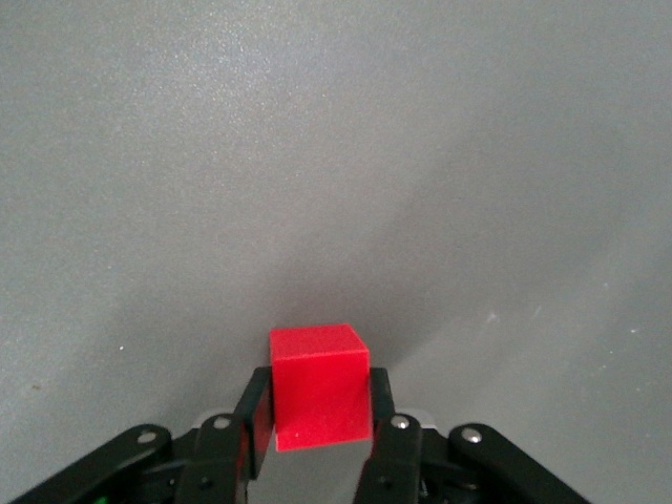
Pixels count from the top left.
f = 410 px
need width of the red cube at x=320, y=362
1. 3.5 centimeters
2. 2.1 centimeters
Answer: 1. 3.5 centimeters
